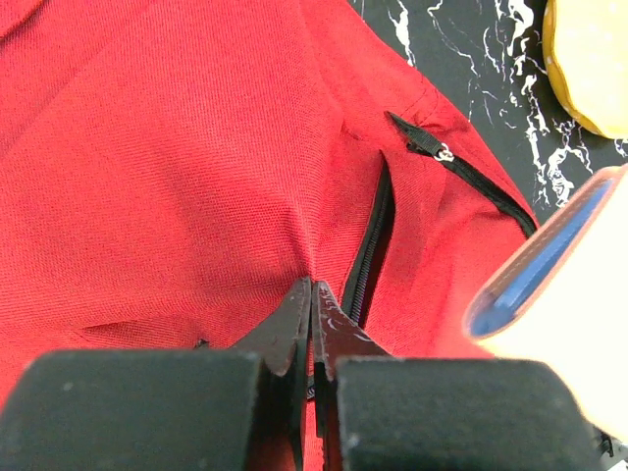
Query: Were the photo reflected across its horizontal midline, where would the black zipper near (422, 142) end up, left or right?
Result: right
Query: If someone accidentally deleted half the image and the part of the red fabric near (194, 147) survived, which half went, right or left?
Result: right
